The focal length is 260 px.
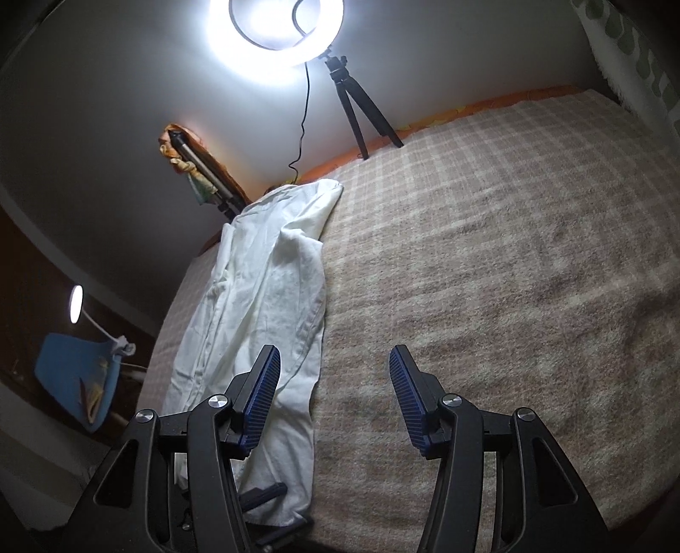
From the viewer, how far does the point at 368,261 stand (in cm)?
28.6

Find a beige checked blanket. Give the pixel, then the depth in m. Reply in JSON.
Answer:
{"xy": [488, 297], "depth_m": 0.180}

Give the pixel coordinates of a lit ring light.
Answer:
(276,25)

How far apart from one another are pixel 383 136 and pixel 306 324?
0.42 metres

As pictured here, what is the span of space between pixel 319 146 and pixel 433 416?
1.875 ft

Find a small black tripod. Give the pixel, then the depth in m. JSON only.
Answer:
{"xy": [370, 112], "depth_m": 0.384}

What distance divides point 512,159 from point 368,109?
259 millimetres

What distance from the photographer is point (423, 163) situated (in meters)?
0.34

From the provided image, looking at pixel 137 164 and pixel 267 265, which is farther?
pixel 137 164

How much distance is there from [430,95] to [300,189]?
329 millimetres

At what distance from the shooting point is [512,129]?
27.0cm

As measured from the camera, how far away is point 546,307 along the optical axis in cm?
14.4

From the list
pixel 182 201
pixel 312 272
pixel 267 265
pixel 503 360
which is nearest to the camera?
pixel 503 360

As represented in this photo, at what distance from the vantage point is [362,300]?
0.26 meters

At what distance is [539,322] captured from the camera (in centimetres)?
14.2

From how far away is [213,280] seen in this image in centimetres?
49.6

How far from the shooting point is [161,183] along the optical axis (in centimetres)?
63.3

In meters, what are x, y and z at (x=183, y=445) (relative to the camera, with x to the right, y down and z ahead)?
(-0.046, 0.049, 0.056)

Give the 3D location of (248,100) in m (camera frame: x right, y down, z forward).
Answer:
(-0.186, -0.387, 0.440)

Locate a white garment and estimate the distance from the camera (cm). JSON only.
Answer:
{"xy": [272, 297], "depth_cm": 31.4}

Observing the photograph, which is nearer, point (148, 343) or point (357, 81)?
point (357, 81)
